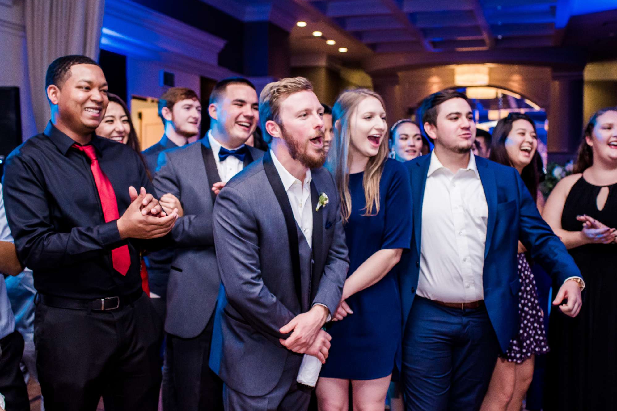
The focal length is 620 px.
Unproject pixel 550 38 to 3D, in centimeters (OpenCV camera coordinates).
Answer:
(418, -289, 1087)

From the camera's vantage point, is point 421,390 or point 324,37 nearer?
point 421,390

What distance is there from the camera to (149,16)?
6330 mm

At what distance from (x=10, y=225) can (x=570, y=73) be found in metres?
12.9

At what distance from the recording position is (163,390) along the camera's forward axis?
3.22 meters

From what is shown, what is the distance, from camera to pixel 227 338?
80.1 inches

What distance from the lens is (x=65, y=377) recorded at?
207 centimetres

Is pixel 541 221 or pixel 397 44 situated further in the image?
pixel 397 44

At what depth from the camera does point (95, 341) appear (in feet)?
6.87

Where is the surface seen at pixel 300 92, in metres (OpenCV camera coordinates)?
(-0.03, -0.37, 2.08)

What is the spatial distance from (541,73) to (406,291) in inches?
489

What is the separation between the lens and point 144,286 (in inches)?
124

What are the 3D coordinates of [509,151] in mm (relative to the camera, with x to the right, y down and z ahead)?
(1096, -292, 3414)

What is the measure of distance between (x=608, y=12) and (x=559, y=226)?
7597mm

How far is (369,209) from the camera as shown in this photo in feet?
7.90

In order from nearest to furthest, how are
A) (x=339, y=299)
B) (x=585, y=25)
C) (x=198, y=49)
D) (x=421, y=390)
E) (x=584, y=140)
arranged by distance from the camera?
(x=339, y=299), (x=421, y=390), (x=584, y=140), (x=198, y=49), (x=585, y=25)

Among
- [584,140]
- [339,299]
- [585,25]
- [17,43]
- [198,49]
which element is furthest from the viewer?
[585,25]

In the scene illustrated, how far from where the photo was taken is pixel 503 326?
99.0 inches

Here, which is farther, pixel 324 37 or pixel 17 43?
pixel 324 37

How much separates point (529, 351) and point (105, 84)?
2174 millimetres

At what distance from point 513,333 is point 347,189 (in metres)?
0.93

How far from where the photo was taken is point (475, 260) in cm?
253

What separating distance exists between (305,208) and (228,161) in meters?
0.75
